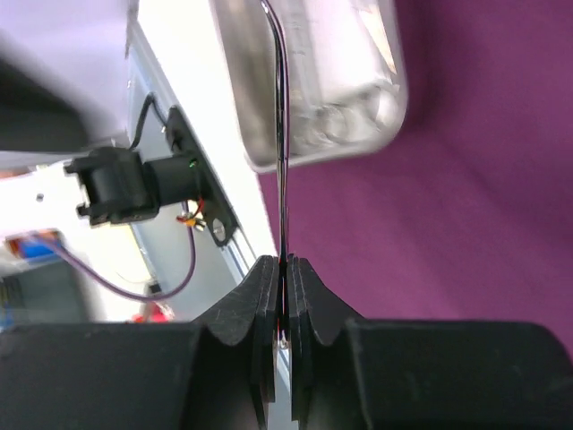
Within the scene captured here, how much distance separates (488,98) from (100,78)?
665mm

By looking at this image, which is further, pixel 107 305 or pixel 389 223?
pixel 107 305

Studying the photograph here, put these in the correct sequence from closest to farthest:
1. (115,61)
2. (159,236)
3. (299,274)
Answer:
(299,274) < (115,61) < (159,236)

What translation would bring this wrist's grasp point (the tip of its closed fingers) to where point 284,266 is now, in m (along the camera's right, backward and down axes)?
(0.003, 0.018, 0.001)

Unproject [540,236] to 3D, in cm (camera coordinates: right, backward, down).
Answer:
(11.9, -16.2, 1.1)

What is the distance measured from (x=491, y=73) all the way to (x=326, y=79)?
0.112m

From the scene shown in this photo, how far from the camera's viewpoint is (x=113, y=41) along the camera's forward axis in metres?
0.584

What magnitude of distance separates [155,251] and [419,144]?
716 millimetres

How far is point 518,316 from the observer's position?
17.9 centimetres

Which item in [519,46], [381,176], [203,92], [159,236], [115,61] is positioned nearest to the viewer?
[519,46]

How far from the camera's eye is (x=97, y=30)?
1.827ft

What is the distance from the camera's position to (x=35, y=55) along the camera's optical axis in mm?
547

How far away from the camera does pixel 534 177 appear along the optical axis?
0.159 meters

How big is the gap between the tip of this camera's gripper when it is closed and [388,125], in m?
0.080

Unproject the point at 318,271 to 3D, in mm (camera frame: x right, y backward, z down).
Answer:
(29, -308, 51)

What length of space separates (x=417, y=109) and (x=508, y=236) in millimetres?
82

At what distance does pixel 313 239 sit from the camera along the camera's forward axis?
303 millimetres

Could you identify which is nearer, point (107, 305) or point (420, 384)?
point (420, 384)

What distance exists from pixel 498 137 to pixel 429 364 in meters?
0.170

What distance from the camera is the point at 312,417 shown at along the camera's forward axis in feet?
0.221

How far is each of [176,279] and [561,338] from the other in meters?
0.648

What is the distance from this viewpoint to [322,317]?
8.0 cm

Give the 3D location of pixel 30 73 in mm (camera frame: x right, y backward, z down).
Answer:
(-71, -98, -39)

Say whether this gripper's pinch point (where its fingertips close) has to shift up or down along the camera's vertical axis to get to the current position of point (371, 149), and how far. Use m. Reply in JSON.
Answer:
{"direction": "up", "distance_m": 0.051}

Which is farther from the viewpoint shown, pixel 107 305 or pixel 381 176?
pixel 107 305

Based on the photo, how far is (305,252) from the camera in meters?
0.316

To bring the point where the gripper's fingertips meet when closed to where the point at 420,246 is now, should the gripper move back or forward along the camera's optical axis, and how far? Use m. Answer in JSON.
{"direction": "forward", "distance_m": 0.068}
